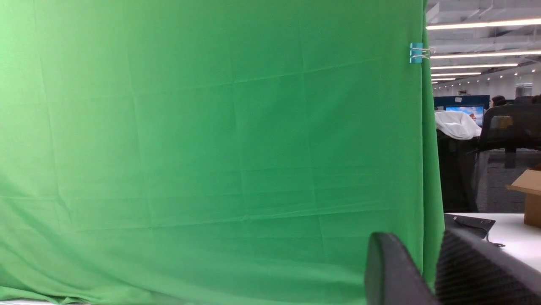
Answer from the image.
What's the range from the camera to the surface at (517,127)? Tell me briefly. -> Looking through the camera, the surface at (517,127) is about 207.6 centimeters away.
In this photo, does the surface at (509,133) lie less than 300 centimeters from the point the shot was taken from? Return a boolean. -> True
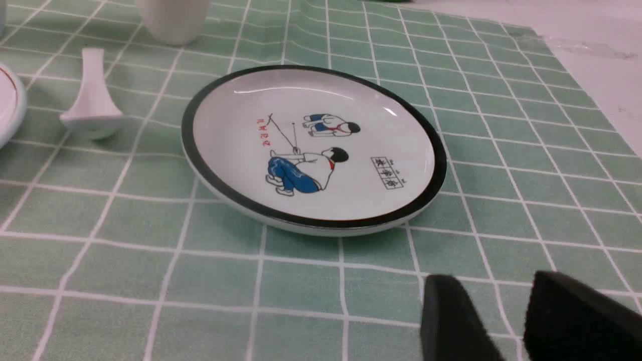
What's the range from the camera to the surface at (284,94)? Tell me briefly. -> Looking through the camera, the surface at (284,94) is about 39.2 centimeters away.
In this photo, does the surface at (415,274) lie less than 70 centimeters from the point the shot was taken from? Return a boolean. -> True
